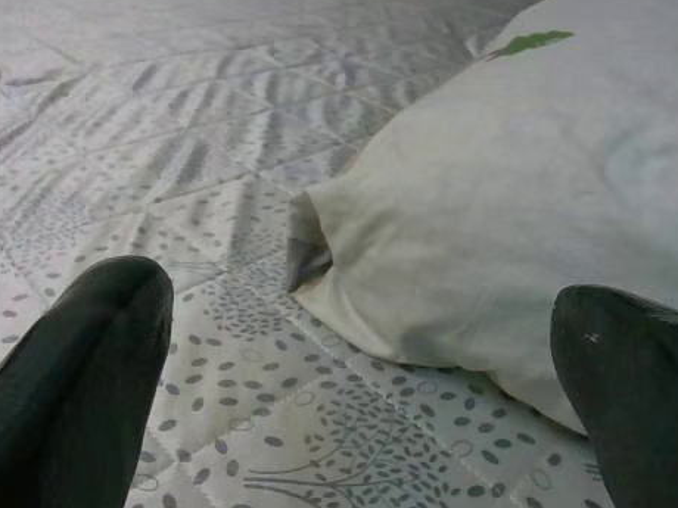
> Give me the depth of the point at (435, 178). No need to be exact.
approx. 29 centimeters
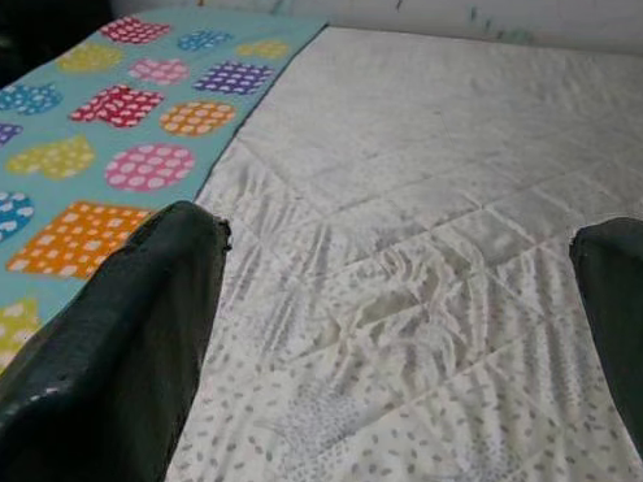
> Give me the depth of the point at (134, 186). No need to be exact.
approx. 76 centimeters
